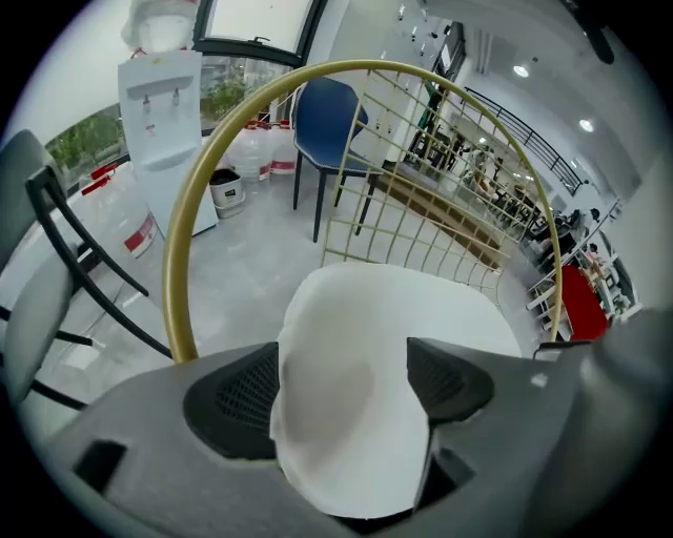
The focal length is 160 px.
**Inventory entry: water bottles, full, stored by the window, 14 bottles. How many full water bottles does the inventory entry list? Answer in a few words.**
14 bottles

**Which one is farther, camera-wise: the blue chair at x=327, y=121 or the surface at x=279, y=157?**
the surface at x=279, y=157

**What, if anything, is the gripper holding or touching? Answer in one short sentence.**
Something white is between the gripper's two jaws, but it isn't clear whether they are gripping it.

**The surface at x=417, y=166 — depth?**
2.184 m

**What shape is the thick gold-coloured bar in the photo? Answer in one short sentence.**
The thick gold bar is curved into a large arch.

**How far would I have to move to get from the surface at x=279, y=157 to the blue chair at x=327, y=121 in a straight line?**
0.399 m

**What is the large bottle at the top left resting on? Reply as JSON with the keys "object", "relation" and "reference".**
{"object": "large bottle", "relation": "on", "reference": "white water dispenser"}

